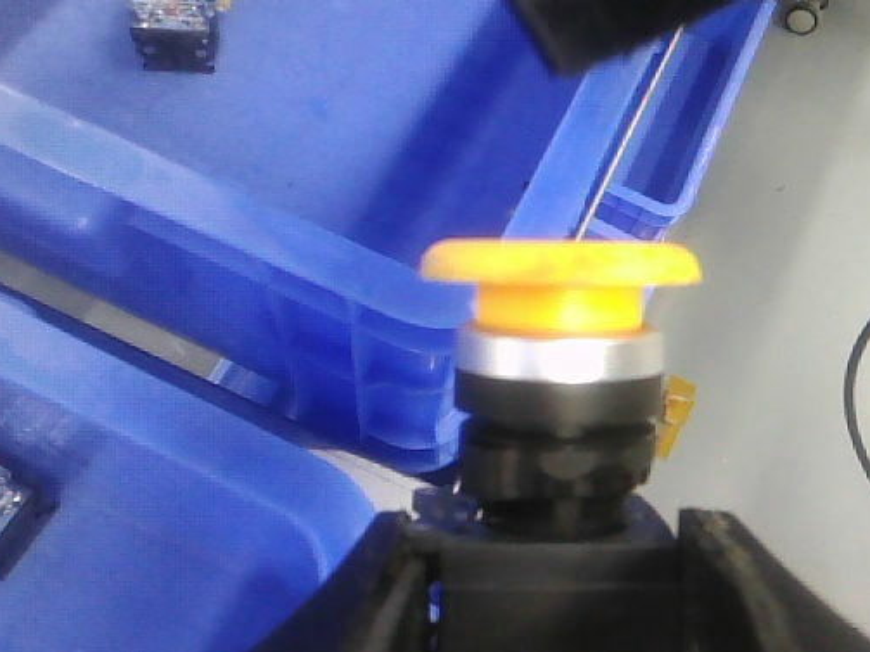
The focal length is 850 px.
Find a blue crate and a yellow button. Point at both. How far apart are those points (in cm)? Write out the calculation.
Blue crate: at (255, 206), depth ≈ 21.4 cm
Yellow button: at (538, 286), depth ≈ 10.5 cm
Offset across the image ≈ 7.9 cm
Depth offset = 21.4 − 10.5 = 10.9 cm
Distance = √(offset across the image² + depth offset²) = √(7.9² + 10.9²) = 13.5 cm
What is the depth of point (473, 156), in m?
0.425
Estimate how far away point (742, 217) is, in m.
1.416
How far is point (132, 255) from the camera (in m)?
0.244
